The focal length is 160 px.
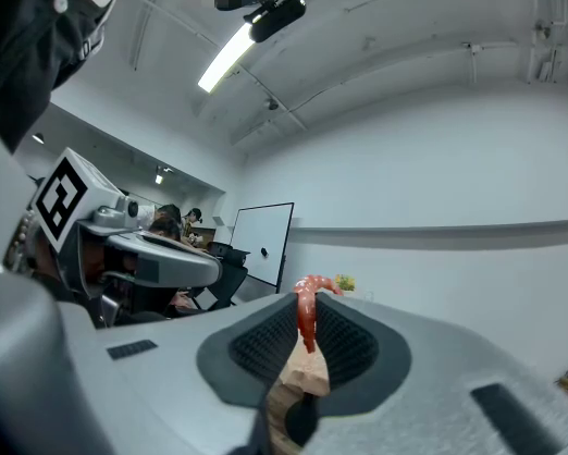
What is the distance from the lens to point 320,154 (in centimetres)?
166.7

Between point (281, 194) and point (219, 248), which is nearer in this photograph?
point (219, 248)

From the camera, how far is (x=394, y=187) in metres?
1.063

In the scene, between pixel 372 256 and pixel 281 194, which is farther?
pixel 281 194

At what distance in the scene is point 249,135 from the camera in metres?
2.345

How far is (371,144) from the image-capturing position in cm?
125.6

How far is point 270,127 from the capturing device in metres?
2.094

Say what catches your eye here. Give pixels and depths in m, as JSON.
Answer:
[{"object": "shrimp", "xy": [306, 316], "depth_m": 0.102}]

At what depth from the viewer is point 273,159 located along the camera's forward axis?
226.6 centimetres

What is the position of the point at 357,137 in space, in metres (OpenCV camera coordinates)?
(0.704, -0.882, 1.375)

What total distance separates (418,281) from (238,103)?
2.807m

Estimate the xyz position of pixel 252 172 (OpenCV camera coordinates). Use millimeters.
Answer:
(-513, -878, 2579)

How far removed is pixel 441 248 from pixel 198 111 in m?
3.318

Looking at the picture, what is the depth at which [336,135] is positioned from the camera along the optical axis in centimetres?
155.9

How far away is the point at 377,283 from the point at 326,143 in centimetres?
149.0

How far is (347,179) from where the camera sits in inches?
54.05

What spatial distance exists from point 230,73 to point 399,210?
219.3cm
